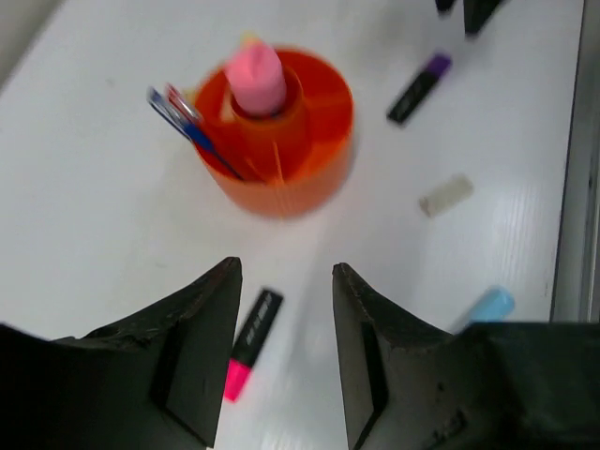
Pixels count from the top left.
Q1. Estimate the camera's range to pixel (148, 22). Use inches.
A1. About 20.3 in.

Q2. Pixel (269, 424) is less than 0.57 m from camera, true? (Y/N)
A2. Y

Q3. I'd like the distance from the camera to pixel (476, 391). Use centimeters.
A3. 3.7 cm, roughly.

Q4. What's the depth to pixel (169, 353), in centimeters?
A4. Its depth is about 7.1 cm.

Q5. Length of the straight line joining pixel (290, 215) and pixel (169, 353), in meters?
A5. Straight line: 0.299 m.

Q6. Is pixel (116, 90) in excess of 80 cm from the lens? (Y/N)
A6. N

